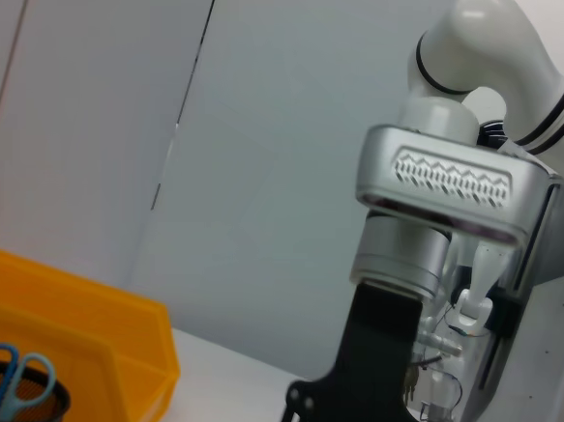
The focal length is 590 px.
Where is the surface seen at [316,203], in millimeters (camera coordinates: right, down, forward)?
(56, -12, 948)

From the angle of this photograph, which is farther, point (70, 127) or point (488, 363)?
point (488, 363)

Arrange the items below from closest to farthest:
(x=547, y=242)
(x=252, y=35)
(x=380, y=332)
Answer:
(x=380, y=332) < (x=252, y=35) < (x=547, y=242)

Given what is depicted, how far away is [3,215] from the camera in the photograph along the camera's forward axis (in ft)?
1.918

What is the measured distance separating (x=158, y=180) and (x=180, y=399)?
15.09 inches

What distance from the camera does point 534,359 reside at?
2.032m

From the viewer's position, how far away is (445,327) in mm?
2050

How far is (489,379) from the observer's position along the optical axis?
2040 mm

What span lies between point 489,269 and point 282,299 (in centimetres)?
112.1

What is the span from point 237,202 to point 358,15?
1.135 ft

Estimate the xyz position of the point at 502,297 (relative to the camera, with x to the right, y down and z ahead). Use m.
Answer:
(0.735, 0.291, 2.004)

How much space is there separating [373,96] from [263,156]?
198mm

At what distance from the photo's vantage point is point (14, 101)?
0.543 meters

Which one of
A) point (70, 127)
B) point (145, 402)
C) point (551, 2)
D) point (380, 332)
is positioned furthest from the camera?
point (551, 2)

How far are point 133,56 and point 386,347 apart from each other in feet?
1.614

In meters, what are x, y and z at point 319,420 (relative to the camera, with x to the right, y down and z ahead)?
(0.026, 0.147, 0.415)

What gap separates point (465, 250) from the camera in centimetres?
214.6

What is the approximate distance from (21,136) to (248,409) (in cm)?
39.3

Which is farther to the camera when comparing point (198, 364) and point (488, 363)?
point (488, 363)

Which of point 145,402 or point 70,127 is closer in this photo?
point 145,402

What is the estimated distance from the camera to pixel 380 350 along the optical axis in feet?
1.370

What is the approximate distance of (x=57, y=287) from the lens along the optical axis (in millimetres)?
577

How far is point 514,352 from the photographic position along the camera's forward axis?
2028 mm
